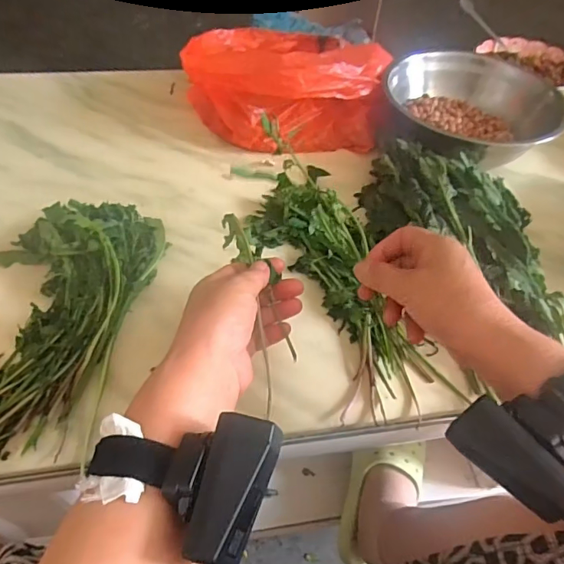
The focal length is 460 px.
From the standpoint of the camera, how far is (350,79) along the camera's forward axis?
2.000 ft

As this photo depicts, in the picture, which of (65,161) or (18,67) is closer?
(65,161)

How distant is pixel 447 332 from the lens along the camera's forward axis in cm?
32.0

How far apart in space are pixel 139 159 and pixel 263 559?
0.686m

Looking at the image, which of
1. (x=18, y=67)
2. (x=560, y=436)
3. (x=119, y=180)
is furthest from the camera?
(x=18, y=67)

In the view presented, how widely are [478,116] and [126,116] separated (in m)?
0.526

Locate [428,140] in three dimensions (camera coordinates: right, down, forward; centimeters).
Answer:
(19.1, -18.4, 59.6)

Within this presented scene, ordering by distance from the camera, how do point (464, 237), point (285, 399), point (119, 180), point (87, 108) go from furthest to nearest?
1. point (87, 108)
2. point (119, 180)
3. point (464, 237)
4. point (285, 399)

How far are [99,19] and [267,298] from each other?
191.3 centimetres

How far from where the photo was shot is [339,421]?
15.36 inches

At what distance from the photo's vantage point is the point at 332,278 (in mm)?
478

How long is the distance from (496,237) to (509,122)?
0.948 feet

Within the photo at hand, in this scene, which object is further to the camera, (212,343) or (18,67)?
(18,67)

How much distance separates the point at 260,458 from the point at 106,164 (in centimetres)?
49.8

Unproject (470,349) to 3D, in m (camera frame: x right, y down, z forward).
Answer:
(0.127, 0.046, 0.308)

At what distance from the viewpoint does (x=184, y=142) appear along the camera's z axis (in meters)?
0.640

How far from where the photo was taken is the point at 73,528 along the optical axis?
217mm

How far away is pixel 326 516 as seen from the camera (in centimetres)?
70.4

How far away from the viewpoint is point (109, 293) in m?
0.439

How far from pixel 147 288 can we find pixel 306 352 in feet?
0.569

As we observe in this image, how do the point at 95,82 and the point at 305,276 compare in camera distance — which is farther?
the point at 95,82

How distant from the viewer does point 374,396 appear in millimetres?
411

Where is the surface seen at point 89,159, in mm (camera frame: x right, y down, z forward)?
(-255, -163, 607)
